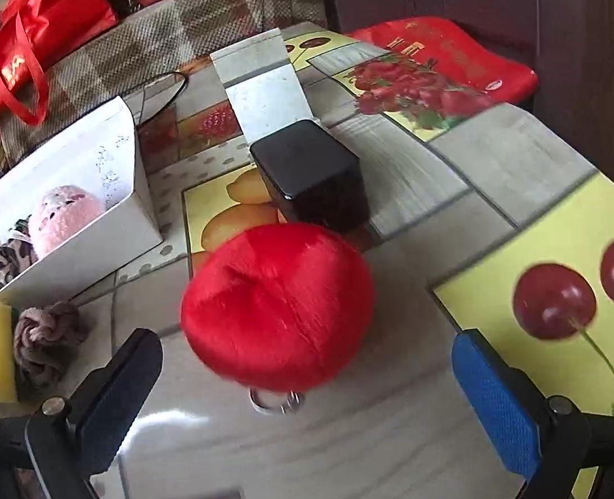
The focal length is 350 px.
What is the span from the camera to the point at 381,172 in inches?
7.70

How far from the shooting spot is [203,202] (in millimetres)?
228

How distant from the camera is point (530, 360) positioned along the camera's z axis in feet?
0.343

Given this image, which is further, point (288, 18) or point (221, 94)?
point (288, 18)

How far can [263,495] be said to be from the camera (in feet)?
0.335

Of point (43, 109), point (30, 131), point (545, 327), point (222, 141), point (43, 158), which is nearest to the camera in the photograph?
point (545, 327)

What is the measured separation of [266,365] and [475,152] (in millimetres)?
162

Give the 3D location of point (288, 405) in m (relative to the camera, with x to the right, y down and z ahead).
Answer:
(-0.007, 0.060, 0.124)

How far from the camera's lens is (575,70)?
30.2 cm

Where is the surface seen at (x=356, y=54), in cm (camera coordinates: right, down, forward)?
(5.2, -20.4, 32.3)

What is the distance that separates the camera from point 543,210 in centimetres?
14.2

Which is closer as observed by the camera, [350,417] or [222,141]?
[350,417]

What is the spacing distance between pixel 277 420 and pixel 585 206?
17.3 cm

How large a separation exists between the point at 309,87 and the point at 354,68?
0.049 m

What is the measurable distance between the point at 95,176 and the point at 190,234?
17.3 cm

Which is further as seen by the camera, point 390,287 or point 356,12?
point 356,12

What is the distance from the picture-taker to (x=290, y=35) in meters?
0.424

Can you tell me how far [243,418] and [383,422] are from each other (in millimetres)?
54

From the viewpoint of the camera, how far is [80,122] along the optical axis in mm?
324

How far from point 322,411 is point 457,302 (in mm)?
68

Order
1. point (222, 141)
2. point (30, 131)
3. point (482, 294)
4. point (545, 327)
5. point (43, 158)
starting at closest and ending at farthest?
point (545, 327) < point (482, 294) < point (222, 141) < point (43, 158) < point (30, 131)

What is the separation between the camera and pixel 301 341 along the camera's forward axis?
3.78 inches

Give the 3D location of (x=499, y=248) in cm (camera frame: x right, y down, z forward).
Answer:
(8.6, 0.1, 14.0)
